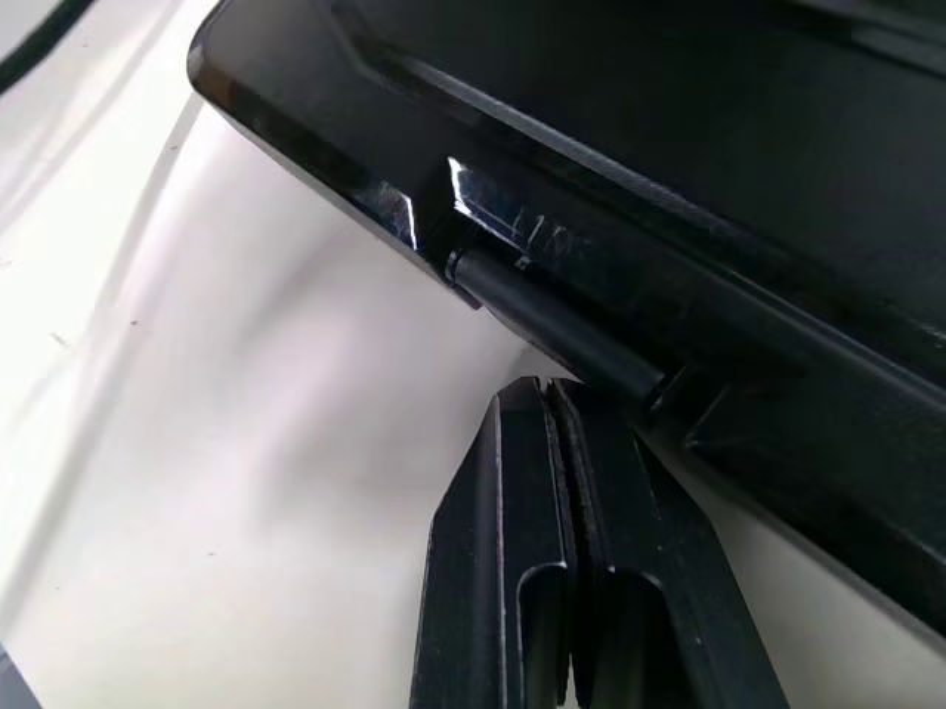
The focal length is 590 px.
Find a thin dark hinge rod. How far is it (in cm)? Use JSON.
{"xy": [556, 331], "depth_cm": 7.6}
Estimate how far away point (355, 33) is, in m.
0.088
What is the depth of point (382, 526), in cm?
10.2
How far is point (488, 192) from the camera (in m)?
0.078
